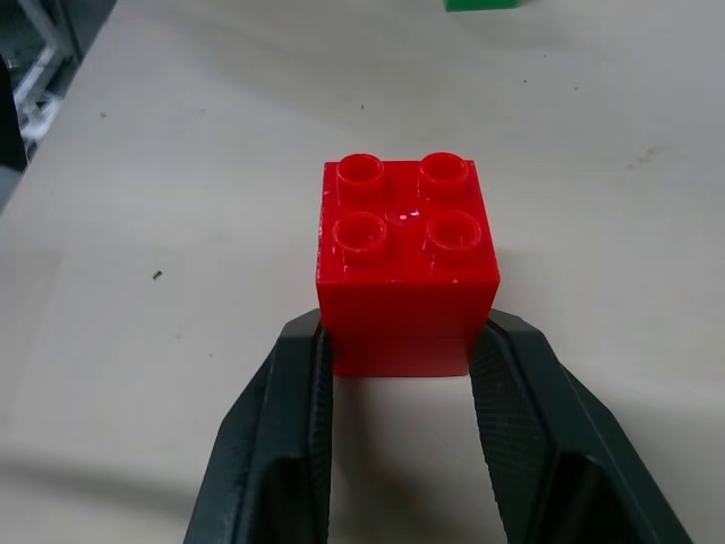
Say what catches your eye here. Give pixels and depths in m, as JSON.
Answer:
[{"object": "red cube", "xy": [406, 266], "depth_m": 0.074}]

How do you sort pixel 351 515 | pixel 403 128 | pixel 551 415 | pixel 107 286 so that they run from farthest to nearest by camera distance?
pixel 403 128
pixel 107 286
pixel 351 515
pixel 551 415

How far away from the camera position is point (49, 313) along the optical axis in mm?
109

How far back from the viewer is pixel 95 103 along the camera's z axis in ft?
0.507

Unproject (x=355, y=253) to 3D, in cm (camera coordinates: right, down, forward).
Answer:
(0.0, -0.3, 7.2)

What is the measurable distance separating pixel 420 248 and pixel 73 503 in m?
0.082

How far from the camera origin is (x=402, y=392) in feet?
0.309

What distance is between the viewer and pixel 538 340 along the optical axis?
75 millimetres

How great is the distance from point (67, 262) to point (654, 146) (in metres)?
0.169

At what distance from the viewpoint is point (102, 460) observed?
8.9 centimetres

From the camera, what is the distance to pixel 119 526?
82 mm

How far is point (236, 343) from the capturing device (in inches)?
4.00

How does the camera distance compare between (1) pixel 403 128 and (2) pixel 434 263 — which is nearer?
(2) pixel 434 263

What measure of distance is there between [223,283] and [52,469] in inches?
2.01

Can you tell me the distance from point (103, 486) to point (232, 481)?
46 mm

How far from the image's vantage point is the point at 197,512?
0.056 m

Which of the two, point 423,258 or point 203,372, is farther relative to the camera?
point 203,372

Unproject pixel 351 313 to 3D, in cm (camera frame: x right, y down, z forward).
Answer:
(-0.1, 0.7, 7.8)
